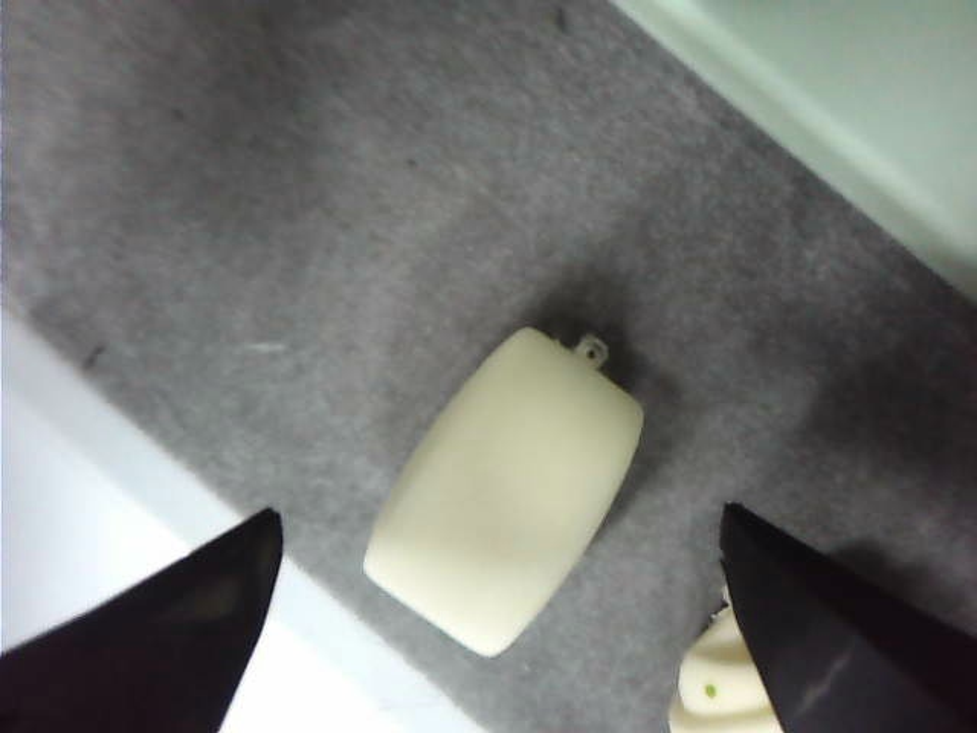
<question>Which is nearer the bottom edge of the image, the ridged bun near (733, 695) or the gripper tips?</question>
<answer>The ridged bun near (733, 695).</answer>
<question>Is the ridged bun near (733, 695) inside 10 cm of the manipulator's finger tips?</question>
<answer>Yes.</answer>
